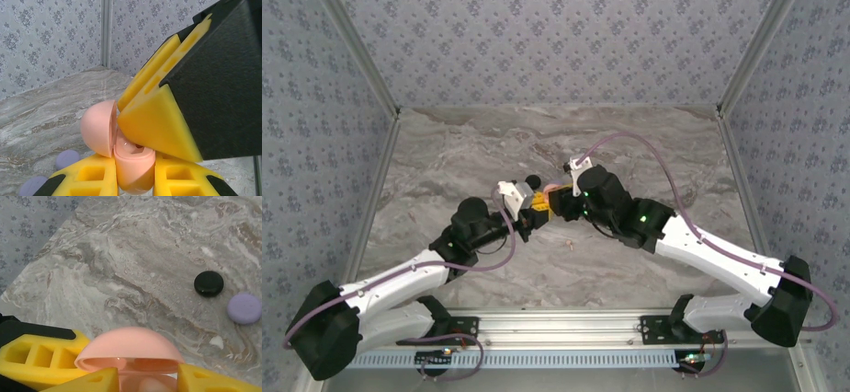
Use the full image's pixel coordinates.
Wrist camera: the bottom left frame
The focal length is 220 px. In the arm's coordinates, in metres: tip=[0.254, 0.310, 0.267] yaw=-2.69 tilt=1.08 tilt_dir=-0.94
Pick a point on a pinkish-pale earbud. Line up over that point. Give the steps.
Pinkish-pale earbud: at (153, 391)
Spot straight below the gripper: (148, 376)
Error right in the image ≈ 0.003 m
Error up in the image ≈ -0.006 m
Image right, in the arm's axes = (cos(yaw), sin(yaw)) = (cos(-2.69), sin(-2.69)) = (-0.900, -0.436)
Image up, in the arm's axes = (-sin(yaw), cos(yaw)) = (0.436, -0.900)
Move = error right · image right + error up · image up = 0.003 · (-0.900, -0.436) + (-0.006) · (0.436, -0.900) = (-0.005, 0.004) m
New position = tip + move = (0.254, 0.310) + (-0.005, 0.004) = (0.249, 0.314) m
Distance to move = √((-0.005)² + 0.004²) = 0.006 m
Already lined up (within 0.02 m)? 0.006 < 0.02, so yes
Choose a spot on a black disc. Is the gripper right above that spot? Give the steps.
Black disc: at (209, 283)
Spot straight below the gripper: (148, 376)
Error right in the image ≈ 0.035 m
Error up in the image ≈ 0.196 m
Image right, in the arm's axes = (cos(yaw), sin(yaw)) = (cos(-2.69), sin(-2.69)) = (-0.900, -0.436)
Image up, in the arm's axes = (-sin(yaw), cos(yaw)) = (0.436, -0.900)
Move = error right · image right + error up · image up = 0.035 · (-0.900, -0.436) + 0.196 · (0.436, -0.900) = (0.054, -0.192) m
New position = tip + move = (0.254, 0.310) + (0.054, -0.192) = (0.308, 0.118) m
Distance to move = √(0.054² + (-0.192)²) = 0.199 m
Lined up (within 0.02 m)? 0.199 ≥ 0.02, so no
